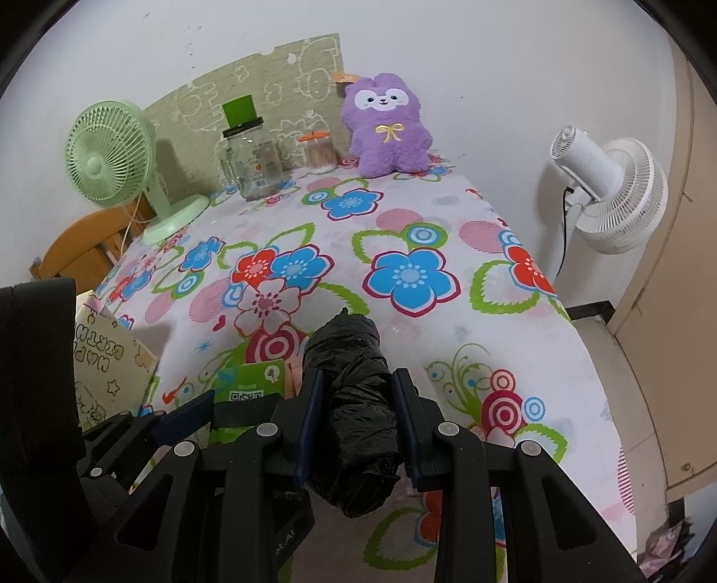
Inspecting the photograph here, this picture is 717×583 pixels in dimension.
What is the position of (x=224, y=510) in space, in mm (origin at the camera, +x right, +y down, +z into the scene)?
(-30, 46, 45)

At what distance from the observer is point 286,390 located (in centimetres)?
15.3

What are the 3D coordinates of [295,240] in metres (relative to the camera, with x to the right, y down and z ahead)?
(-0.069, -0.077, 0.308)

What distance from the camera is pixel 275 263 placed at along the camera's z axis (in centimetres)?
28.3

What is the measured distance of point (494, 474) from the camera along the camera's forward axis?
0.204 ft

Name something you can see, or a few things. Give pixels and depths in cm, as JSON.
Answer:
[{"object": "green pack", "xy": [251, 386], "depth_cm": 15.2}]

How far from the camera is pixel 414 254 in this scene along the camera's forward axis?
25.3 centimetres

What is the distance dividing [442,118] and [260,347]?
55.0 centimetres

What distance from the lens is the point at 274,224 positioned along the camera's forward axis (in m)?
0.353

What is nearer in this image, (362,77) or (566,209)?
(362,77)

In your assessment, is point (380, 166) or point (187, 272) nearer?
point (187, 272)

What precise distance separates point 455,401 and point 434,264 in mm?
130

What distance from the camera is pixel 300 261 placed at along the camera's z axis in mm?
276

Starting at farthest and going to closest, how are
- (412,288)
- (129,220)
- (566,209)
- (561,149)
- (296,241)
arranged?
(129,220), (566,209), (561,149), (296,241), (412,288)

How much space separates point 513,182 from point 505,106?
0.646 ft

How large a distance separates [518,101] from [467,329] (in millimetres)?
579

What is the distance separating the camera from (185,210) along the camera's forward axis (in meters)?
0.452

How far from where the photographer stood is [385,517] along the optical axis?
0.370 feet
